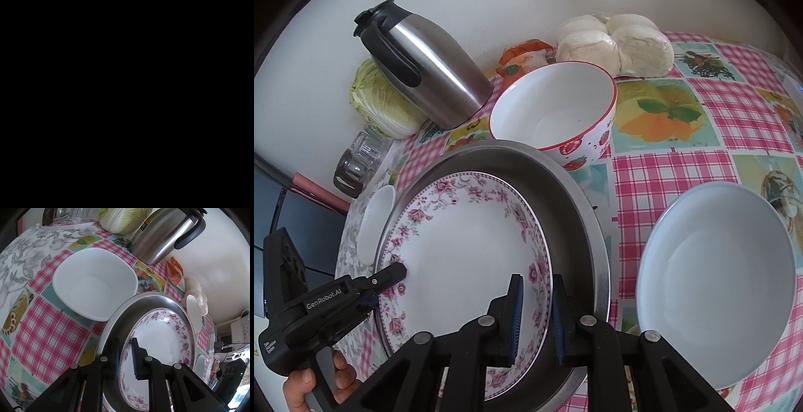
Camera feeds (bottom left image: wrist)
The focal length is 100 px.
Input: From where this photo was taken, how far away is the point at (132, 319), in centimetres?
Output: 12.0 centimetres
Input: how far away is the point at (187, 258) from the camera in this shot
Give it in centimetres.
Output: 32.8 centimetres
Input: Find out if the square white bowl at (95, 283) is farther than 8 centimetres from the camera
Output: yes
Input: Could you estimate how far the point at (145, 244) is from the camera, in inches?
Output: 8.4 inches
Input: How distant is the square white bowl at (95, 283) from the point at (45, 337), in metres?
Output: 0.132 metres
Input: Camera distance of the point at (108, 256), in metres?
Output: 0.133 metres
